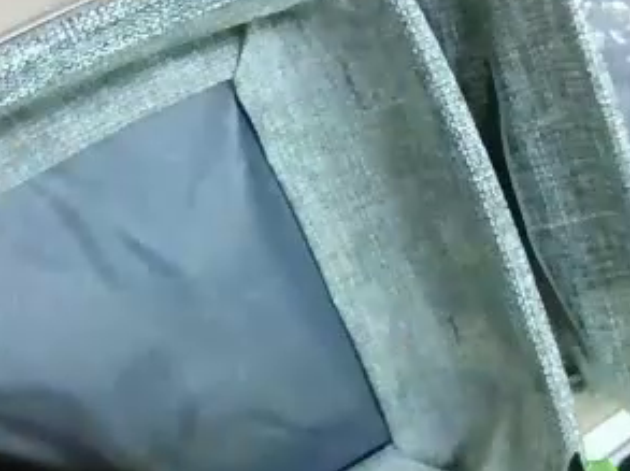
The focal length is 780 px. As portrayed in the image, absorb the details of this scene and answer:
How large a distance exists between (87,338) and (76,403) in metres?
0.027

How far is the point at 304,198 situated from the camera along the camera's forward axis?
321 mm

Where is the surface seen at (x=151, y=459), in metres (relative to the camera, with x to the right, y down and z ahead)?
(-0.067, 0.093, 0.311)

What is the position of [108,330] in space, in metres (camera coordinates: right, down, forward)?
(-0.082, 0.038, 0.301)

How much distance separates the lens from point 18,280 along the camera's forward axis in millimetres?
290

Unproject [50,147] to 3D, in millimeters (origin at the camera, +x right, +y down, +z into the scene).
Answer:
(-100, -35, 285)

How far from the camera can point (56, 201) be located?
295mm

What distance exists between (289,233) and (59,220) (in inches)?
3.71

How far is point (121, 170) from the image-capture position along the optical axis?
0.305 metres

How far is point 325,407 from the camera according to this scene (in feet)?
1.087

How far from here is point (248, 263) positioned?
317mm

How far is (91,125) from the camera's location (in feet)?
0.950

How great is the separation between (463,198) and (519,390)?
0.072m

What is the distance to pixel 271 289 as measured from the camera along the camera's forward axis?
1.042 ft

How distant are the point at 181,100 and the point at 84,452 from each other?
150 mm

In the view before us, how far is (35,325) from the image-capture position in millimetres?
291
